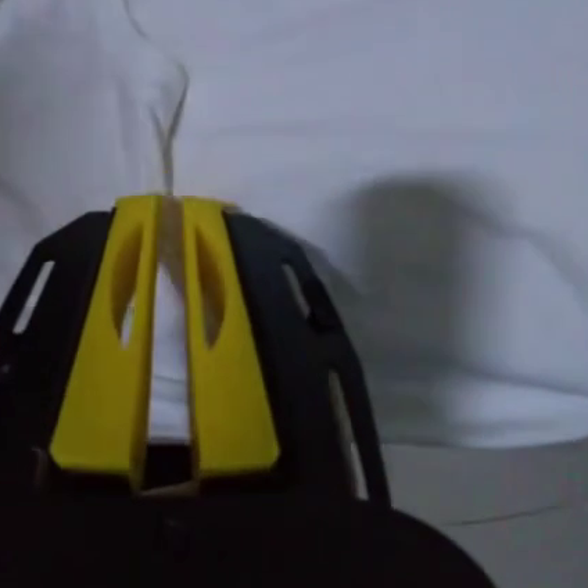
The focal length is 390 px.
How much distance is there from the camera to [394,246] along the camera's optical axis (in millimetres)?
196

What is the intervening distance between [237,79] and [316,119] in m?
0.06

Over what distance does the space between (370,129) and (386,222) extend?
0.162 ft

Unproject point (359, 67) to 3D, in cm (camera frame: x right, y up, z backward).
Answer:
(4.3, 12.2, -19.6)

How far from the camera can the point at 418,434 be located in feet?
0.77

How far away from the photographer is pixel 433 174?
0.19m

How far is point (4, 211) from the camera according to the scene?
0.26m

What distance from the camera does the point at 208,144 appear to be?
228 mm

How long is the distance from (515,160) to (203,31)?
211mm

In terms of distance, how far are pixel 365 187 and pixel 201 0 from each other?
184mm

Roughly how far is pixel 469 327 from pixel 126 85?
25.9 centimetres

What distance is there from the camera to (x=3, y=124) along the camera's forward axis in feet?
0.85

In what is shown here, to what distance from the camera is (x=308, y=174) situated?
20.9cm

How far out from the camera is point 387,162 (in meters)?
0.19

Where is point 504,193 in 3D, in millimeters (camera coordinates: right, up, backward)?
(103, 44, -174)

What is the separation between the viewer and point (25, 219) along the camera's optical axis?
0.25 metres

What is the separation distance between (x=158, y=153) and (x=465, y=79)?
0.606 feet

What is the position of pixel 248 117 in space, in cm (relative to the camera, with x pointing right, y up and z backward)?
(-2.3, 10.6, -22.0)
